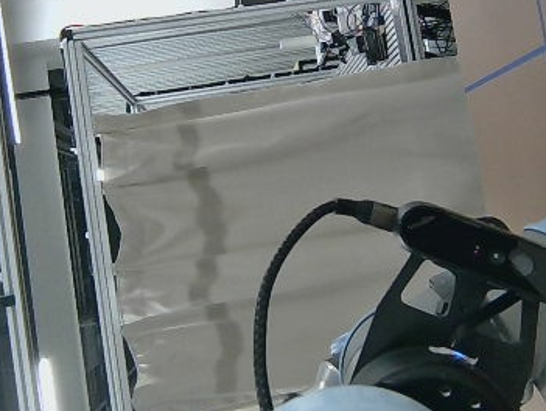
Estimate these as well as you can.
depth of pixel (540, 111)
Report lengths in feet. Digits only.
3.5
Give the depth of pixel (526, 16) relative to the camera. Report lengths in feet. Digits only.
3.5
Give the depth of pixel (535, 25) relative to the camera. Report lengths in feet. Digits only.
3.4
